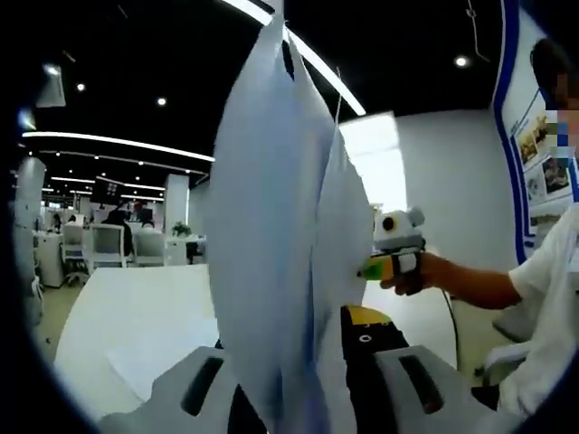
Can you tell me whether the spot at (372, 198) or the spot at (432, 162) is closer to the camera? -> That would be the spot at (432, 162).
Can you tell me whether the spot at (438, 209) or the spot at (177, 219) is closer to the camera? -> That would be the spot at (438, 209).
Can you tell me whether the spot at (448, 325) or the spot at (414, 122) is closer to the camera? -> That would be the spot at (448, 325).
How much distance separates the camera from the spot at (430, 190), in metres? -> It's roughly 2.08 m from the lens.
